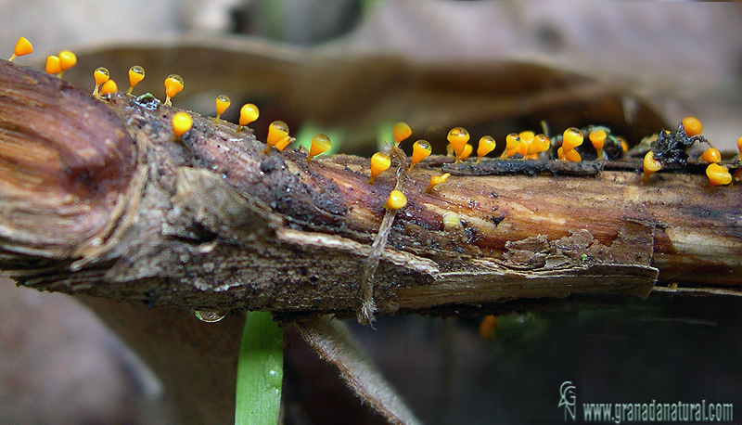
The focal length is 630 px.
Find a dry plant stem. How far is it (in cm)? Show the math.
Position in the image: (379, 244)
Edge pixels: (361, 322), (402, 151)
Apparent size = √((402 − 361)² + (322 − 151)²) = 176 px
Actual size ≈ 1.1 cm
Depth = focal length × actual size / apparent size = 630 × 1.1 / 176 = 3.9 cm
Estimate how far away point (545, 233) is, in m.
0.044
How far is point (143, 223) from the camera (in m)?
0.035
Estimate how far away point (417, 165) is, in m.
0.046
